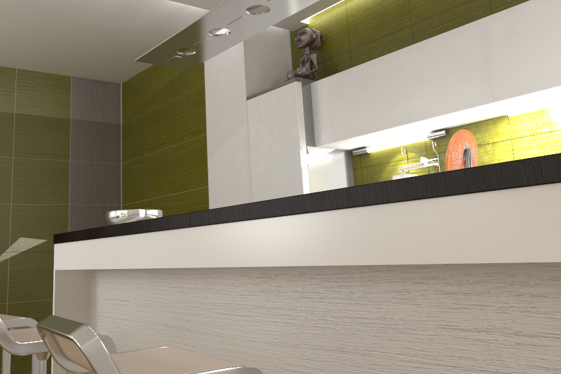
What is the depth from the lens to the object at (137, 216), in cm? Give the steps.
Edges: (105, 219), (162, 211)
Real size parallel to the image plane ≈ 31.7 cm
Size in the image = sqrt((162 - 105)^2 + (219 - 211)^2) = 58 px
Focal length ≈ 580 px
Depth = focal length * real size / size in the image = 580 * 31.7 / 58 = 317.0 cm
